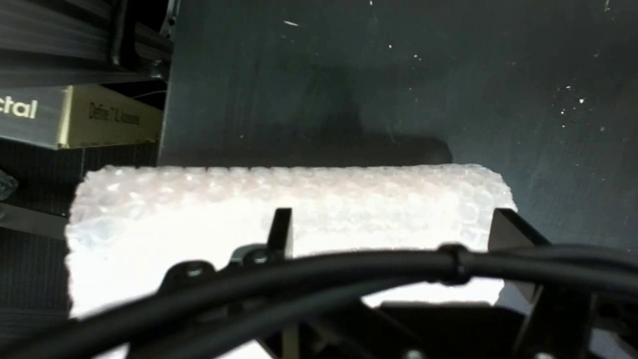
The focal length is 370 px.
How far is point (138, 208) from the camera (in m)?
0.151
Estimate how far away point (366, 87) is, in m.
0.223
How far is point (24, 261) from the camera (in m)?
0.959
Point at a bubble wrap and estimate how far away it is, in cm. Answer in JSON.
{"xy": [158, 217], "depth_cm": 15.2}
